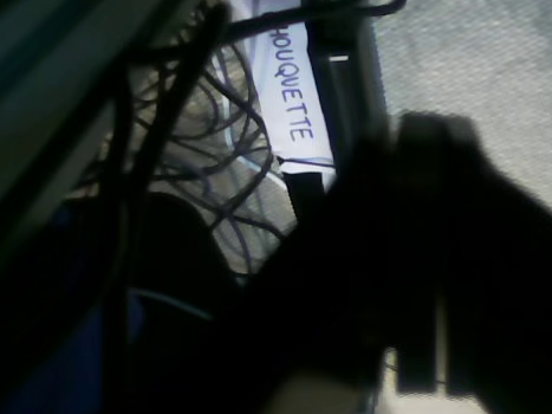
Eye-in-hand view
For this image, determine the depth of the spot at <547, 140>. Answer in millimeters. 613 mm
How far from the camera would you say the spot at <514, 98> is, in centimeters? 59.5 cm
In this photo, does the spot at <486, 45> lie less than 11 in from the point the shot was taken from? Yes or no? no
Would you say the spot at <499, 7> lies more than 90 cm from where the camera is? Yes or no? no
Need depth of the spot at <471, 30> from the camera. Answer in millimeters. 566 mm
